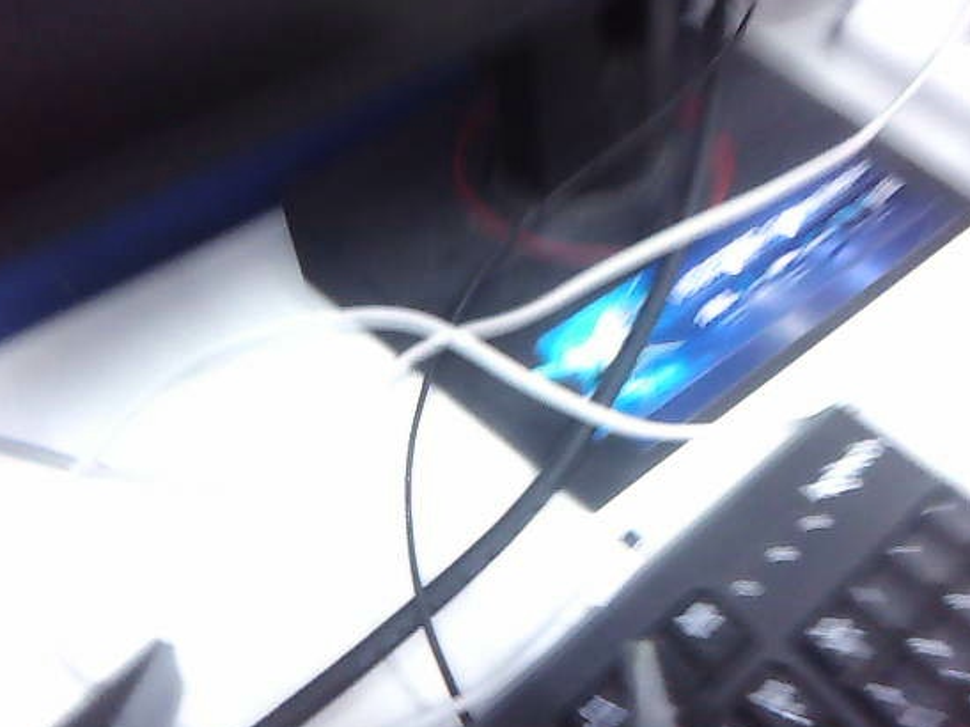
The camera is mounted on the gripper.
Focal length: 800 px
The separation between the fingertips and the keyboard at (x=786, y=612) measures 17 cm.
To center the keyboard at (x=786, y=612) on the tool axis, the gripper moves 9 cm right and 10 cm down.
